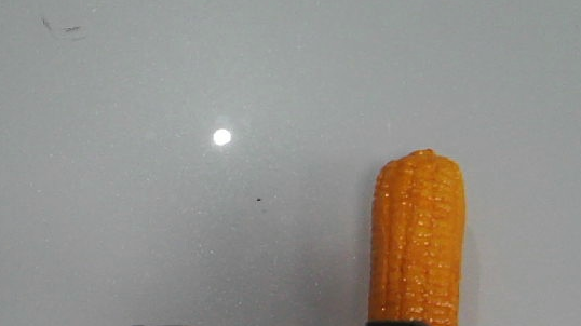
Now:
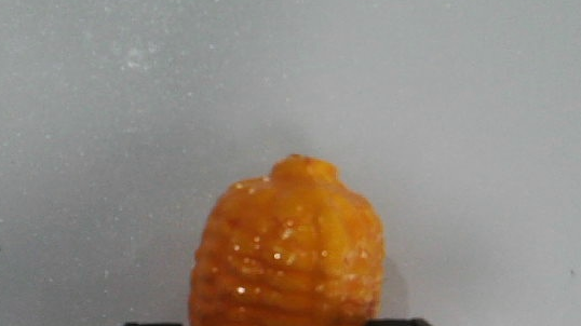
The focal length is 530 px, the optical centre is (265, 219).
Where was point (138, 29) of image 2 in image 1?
[356, 110]
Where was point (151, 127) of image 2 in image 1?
[359, 153]
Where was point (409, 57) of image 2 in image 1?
[496, 129]
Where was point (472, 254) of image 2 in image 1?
[534, 224]
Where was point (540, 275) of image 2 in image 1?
[574, 238]
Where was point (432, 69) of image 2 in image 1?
[508, 135]
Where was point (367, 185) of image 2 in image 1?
[474, 186]
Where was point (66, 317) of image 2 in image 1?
[306, 240]
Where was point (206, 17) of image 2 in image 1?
[390, 106]
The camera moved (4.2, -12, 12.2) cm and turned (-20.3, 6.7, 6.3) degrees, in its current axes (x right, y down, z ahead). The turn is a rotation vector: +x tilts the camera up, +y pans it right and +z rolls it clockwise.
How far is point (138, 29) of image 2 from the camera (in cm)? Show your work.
In image 1: (356, 110)
Lens distortion: small
Corrected for the turn = (356, 110) rotated by (20.3, -6.7, -6.3) degrees = (276, -116)
Disparity in y = -116 − 29 = -145 px
Pixels from centre = -116 − 219 = -335 px
Depth = (focal length × move down − pixels from centre × move ahead) ÷ disparity = (530 × (-12) − (-335) × 12.2) ÷ (-145) = (-6360 − (-4087)) ÷ (-145) = -2273 ÷ (-145) = 15.7 cm
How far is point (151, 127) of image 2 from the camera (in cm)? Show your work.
In image 1: (359, 153)
Lens distortion: small
Corrected for the turn = (359, 153) rotated by (20.3, -6.7, -6.3) degrees = (283, -61)
Disparity in y = -61 − 127 = -188 px
Pixels from centre = -61 − 219 = -280 px
Depth = (focal length × move down − pixels from centre × move ahead) ÷ disparity = (530 × (-12) − (-280) × 12.2) ÷ (-188) = (-6360 − (-3416)) ÷ (-188) = -2944 ÷ (-188) = 15.7 cm
